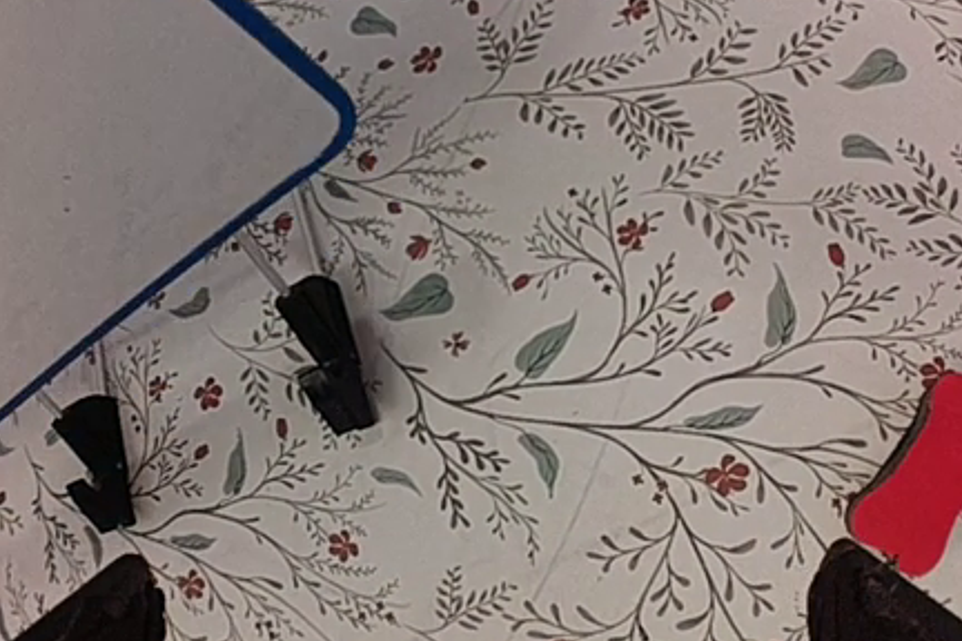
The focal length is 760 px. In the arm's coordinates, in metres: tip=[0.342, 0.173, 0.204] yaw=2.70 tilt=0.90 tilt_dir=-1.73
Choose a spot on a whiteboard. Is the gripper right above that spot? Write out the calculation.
Whiteboard: at (7, 103)
Going straight down, the gripper lands at: (657, 541)
Error right in the picture ~ -0.126 m
Error up in the picture ~ 0.105 m
Picture right, in the arm's axes = (cos(yaw), sin(yaw)) = (cos(2.70), sin(2.70)) = (-0.904, 0.427)
Picture up, in the arm's axes = (-sin(yaw), cos(yaw)) = (-0.427, -0.904)
Move = error right * picture right + error up * picture up = -0.126 * (-0.904, 0.427) + 0.105 * (-0.427, -0.904) = (0.069, -0.149) m
Target = tip + move = (0.342, 0.173) + (0.069, -0.149) = (0.411, 0.024) m
Distance to move = sqrt(0.069**2 + (-0.149)**2) = 0.164 m
Lined up (within 0.02 m)? 0.164 >= 0.02, so no
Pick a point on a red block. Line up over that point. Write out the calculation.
Red block: at (931, 468)
Going straight down, the gripper lands at: (657, 541)
Error right in the picture ~ 0.103 m
Error up in the picture ~ 0.014 m
Picture right, in the arm's axes = (cos(yaw), sin(yaw)) = (cos(2.70), sin(2.70)) = (-0.904, 0.427)
Picture up, in the arm's axes = (-sin(yaw), cos(yaw)) = (-0.427, -0.904)
Move = error right * picture right + error up * picture up = 0.103 * (-0.904, 0.427) + 0.014 * (-0.427, -0.904) = (-0.099, 0.031) m
Target = tip + move = (0.342, 0.173) + (-0.099, 0.031) = (0.243, 0.204) m
Distance to move = sqrt((-0.099)**2 + 0.031**2) = 0.104 m
Lined up before the move (within 0.02 m)? 0.104 >= 0.02, so no
